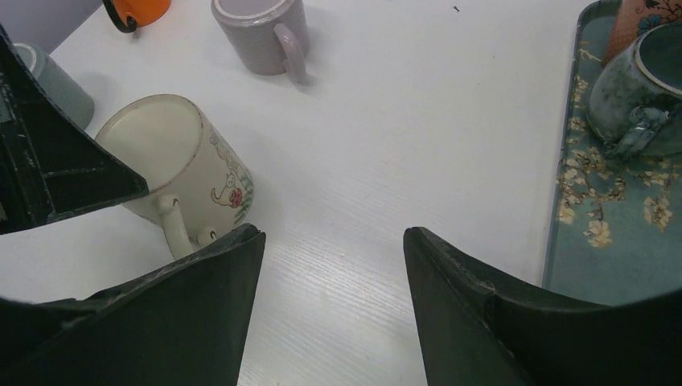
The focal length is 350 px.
Give the straight-line distance between the mug at (159, 136) and the tool tip. I need it in inches.

8.1

Give the straight-line distance between the floral tray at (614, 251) and the tool tip. I need it in inches.

11.0

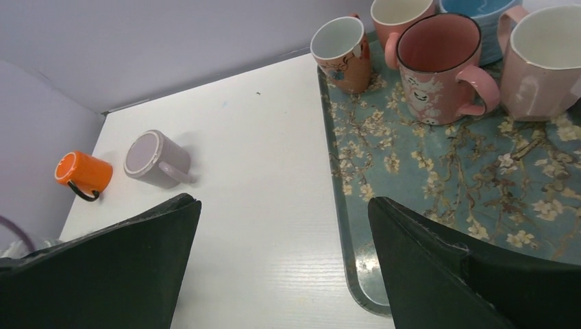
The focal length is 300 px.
Give the straight-line distance between the pink mug at (396, 14) and the tool tip. I need it in inches.

15.4

